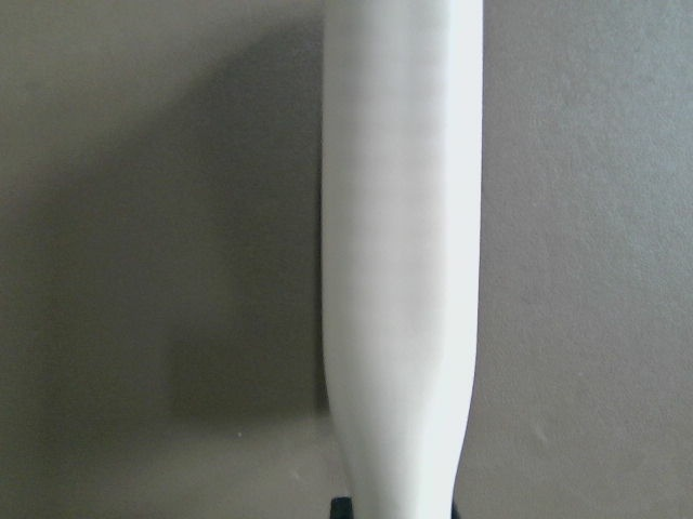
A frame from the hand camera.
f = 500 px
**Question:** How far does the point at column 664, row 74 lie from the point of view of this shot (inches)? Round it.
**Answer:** 7

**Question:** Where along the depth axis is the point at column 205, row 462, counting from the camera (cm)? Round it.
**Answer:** 19

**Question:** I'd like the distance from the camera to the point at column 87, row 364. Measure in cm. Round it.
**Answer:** 19

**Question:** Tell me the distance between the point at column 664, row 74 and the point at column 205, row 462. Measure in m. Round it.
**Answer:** 0.22

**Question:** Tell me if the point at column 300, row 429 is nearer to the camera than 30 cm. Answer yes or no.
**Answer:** Yes.

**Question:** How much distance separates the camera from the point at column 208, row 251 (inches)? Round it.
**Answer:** 7

